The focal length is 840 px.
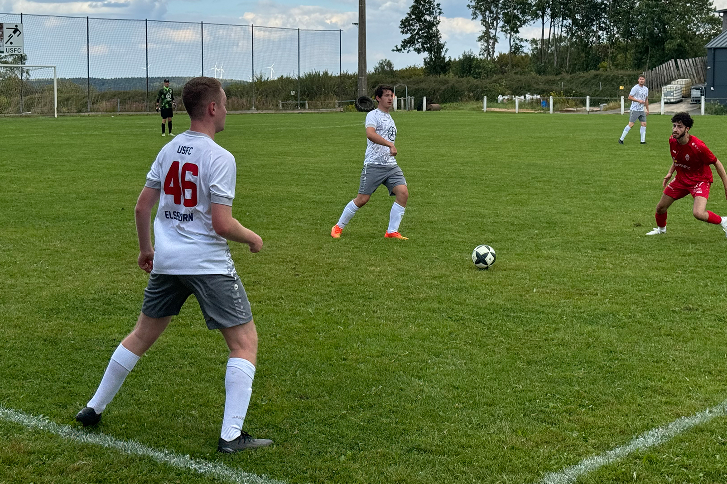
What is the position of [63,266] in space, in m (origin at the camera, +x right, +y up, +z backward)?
(-2.94, -0.24, -8.31)

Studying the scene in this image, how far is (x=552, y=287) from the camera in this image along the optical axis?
742 centimetres

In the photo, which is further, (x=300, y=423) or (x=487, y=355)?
(x=487, y=355)

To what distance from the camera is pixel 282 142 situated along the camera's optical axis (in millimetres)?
24213

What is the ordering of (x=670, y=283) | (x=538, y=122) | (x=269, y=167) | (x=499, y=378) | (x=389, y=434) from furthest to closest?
(x=538, y=122) → (x=269, y=167) → (x=670, y=283) → (x=499, y=378) → (x=389, y=434)

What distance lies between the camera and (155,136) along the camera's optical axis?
2652 centimetres

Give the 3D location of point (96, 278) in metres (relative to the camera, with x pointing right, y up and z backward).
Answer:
(-2.48, -0.34, -7.87)

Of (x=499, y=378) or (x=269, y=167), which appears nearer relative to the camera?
(x=499, y=378)

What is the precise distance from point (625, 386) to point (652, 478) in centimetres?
120

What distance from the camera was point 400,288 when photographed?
24.5 ft

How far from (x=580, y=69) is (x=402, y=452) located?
7710cm

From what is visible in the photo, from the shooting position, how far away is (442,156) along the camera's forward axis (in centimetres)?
1959

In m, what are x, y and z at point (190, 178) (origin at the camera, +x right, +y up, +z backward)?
(-0.83, 0.30, -4.02)

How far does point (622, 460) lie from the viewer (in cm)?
400

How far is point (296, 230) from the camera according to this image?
34.3 feet

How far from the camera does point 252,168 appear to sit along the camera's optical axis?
17.4 metres

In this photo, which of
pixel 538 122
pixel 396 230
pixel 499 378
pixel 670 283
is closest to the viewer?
pixel 499 378

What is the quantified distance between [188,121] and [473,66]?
146 ft

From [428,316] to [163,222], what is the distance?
2.89 meters

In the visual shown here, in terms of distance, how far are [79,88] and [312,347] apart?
41108 mm

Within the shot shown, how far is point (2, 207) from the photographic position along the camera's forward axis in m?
12.0

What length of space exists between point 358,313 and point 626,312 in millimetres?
2103

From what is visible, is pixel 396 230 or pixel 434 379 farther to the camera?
pixel 396 230
